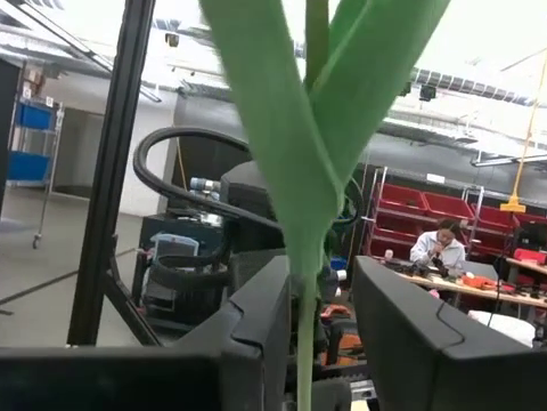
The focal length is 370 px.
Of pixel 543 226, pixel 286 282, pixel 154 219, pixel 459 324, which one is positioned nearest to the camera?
pixel 459 324

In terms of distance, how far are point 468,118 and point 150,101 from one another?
4.101m

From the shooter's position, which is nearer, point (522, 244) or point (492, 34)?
point (492, 34)

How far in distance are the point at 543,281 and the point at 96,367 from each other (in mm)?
4520

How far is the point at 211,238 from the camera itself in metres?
2.685

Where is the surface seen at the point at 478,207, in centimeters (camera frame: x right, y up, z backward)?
(240.1, -2.0, -421.6)

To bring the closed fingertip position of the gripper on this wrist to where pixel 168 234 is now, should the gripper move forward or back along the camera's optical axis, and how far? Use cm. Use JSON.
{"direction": "forward", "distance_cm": 254.6}

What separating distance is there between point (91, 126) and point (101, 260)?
4.926 meters

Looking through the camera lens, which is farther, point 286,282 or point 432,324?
point 286,282

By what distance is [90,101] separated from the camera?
15.537 feet

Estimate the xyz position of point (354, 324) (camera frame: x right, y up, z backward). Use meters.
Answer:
(0.476, -0.694, -2.124)

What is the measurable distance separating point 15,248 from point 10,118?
2.057 metres

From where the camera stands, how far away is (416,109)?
4599 millimetres

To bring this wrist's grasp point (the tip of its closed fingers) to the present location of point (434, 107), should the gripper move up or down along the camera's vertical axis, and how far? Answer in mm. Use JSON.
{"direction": "up", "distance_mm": 1252}

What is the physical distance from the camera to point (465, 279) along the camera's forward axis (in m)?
3.095

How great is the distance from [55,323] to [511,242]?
4421 mm

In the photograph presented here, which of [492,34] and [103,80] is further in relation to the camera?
[103,80]

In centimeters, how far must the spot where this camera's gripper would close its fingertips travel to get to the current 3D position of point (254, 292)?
3.5

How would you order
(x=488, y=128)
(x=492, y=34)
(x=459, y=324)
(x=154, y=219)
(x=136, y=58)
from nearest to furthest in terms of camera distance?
1. (x=459, y=324)
2. (x=136, y=58)
3. (x=154, y=219)
4. (x=492, y=34)
5. (x=488, y=128)

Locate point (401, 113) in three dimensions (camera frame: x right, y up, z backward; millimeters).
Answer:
(1634, 1167, -4630)

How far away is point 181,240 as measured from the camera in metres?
2.643

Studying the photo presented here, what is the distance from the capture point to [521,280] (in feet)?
11.832

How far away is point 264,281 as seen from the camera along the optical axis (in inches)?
3.35

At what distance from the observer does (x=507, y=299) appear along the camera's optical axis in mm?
2969

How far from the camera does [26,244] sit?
4216mm

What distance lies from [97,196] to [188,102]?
4697mm

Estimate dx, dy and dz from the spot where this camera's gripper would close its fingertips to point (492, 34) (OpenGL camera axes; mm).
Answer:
(2115, 1673, -3369)
